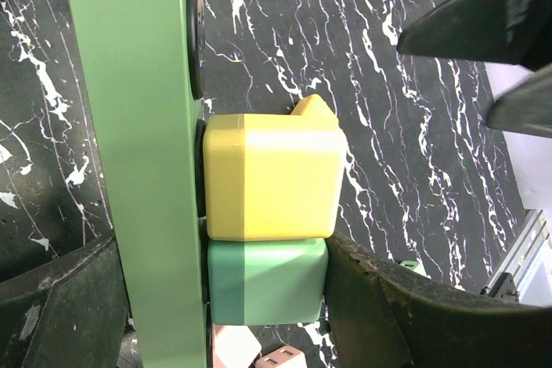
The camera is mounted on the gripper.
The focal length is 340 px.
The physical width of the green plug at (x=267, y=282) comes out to 4.1 centimetres.
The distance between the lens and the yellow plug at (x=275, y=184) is 10.5 centimetres.
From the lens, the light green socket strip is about 10.1 centimetres away.
